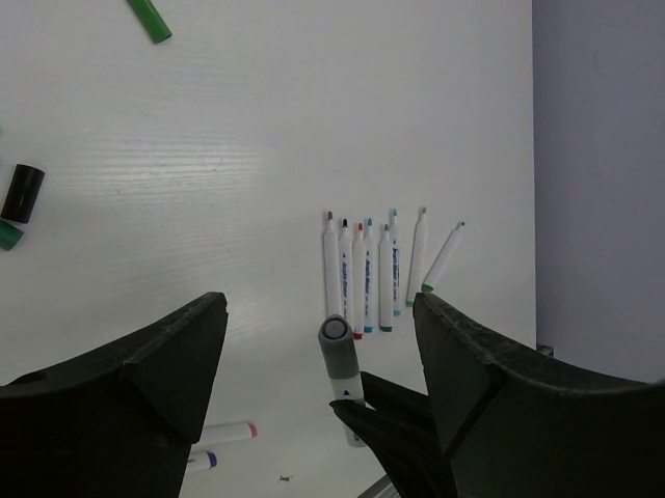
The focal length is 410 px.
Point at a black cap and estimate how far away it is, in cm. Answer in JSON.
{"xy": [26, 182], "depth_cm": 21.2}
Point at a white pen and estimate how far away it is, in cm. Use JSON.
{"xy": [387, 244], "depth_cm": 41.3}
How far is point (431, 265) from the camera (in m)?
0.476
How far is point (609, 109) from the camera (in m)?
0.601
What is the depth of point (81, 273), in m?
0.239
